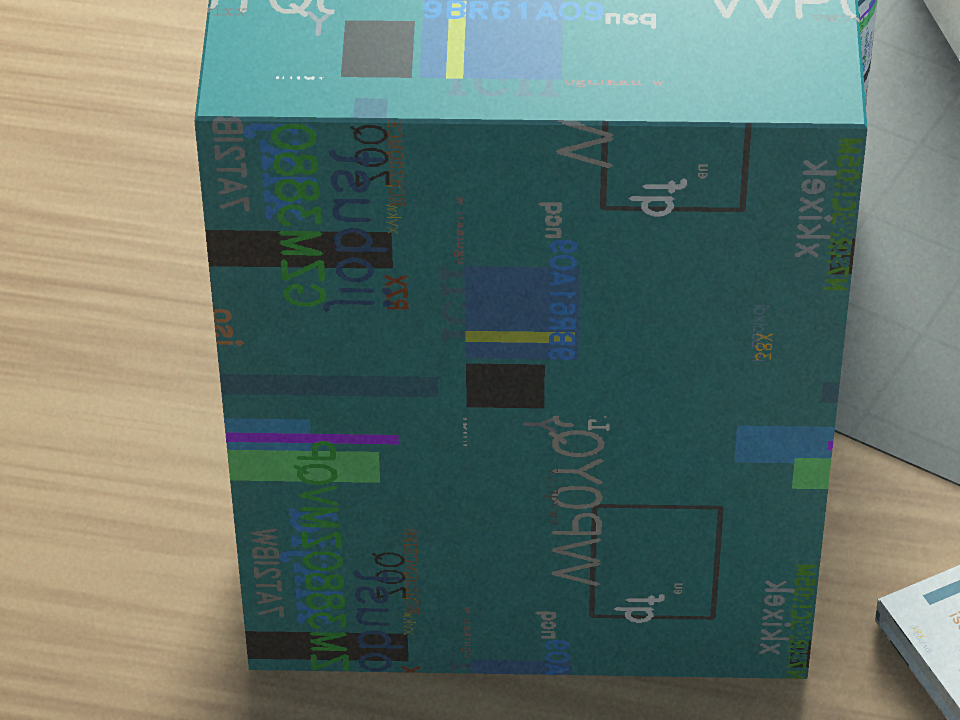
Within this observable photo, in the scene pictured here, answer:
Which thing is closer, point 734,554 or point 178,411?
point 734,554

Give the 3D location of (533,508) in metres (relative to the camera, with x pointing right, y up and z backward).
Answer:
(0.014, -0.039, -0.862)

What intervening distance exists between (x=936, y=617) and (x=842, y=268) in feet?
0.518

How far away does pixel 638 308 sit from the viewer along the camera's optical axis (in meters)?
0.805

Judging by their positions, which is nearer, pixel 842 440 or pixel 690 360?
pixel 690 360

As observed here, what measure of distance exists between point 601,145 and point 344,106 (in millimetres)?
60

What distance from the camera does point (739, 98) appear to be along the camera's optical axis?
2.506 feet

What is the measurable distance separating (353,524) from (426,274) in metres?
0.098

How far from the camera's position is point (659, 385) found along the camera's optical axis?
82.5 centimetres

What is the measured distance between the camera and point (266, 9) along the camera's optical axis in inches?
30.93

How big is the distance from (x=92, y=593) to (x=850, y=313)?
246 millimetres

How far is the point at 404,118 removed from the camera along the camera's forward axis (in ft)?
2.495

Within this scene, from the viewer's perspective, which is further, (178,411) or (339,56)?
(178,411)

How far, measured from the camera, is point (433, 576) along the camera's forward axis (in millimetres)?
884

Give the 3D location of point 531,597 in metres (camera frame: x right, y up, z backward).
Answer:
(0.014, -0.064, -0.890)

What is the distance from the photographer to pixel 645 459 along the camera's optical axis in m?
0.846

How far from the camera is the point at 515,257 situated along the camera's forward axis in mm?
793
